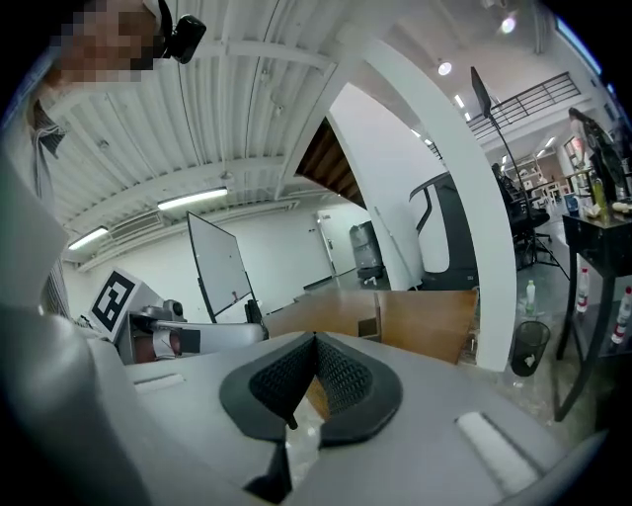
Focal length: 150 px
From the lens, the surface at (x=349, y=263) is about 4.5 m away.
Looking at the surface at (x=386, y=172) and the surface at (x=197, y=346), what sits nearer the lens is the surface at (x=197, y=346).
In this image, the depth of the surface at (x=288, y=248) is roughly 3.9 m.
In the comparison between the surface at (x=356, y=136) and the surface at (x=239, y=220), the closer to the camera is the surface at (x=356, y=136).
